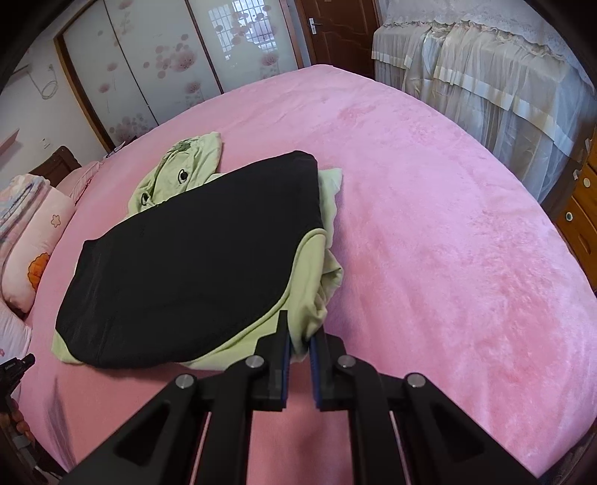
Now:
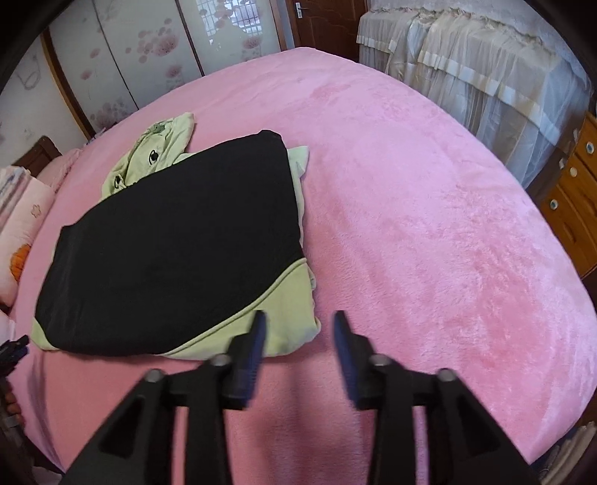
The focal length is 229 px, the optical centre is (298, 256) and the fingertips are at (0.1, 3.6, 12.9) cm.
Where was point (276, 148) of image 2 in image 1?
[309, 169]
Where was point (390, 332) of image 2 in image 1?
[428, 354]
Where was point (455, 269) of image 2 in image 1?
[484, 294]
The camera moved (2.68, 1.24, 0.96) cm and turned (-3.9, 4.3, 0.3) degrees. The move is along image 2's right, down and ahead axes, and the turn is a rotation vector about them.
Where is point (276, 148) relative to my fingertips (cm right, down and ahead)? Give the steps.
In image 1: (309, 169)
Lens distortion: too large to triangulate
Depth ~ 26.6 cm
Right of the camera ~ -2.8 cm
Down from the camera ~ -13.7 cm
Offset = (right, down, depth) - fingertips = (-2.8, -13.7, 26.6) - (0.1, 3.6, 12.9) = (-2.9, -17.3, 13.7) cm
Between the fingers? no
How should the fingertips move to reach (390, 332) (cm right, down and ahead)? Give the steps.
In image 1: (428, 354)
Lens distortion: too large to triangulate
Depth ~ 16.1 cm
Right of the camera ~ 7.1 cm
Down from the camera ~ 5.9 cm
Offset = (right, down, depth) - fingertips = (7.1, 5.9, 16.1) - (0.1, 3.6, 12.9) = (7.0, 2.3, 3.2) cm
Between the fingers? no
